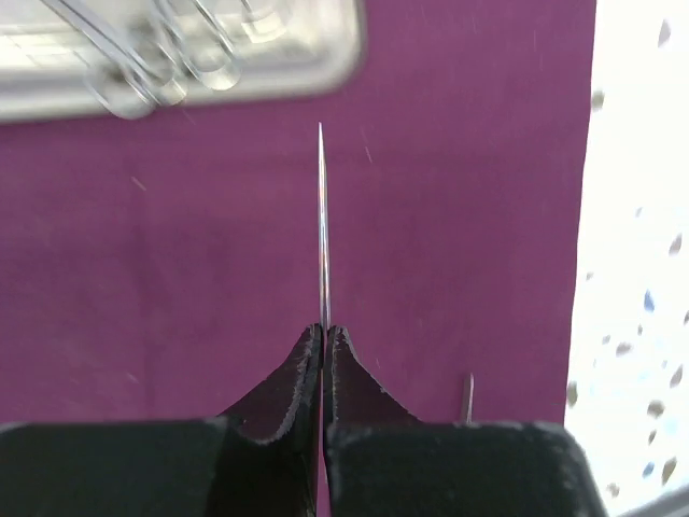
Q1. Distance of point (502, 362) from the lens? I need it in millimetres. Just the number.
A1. 310

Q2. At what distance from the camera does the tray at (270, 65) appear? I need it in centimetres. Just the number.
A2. 23.4

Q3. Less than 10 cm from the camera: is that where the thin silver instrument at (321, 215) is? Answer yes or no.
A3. No

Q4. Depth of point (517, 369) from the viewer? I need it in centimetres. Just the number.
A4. 31.5

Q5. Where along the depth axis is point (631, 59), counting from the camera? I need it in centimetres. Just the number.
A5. 31.2

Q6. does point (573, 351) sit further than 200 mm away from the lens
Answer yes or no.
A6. Yes

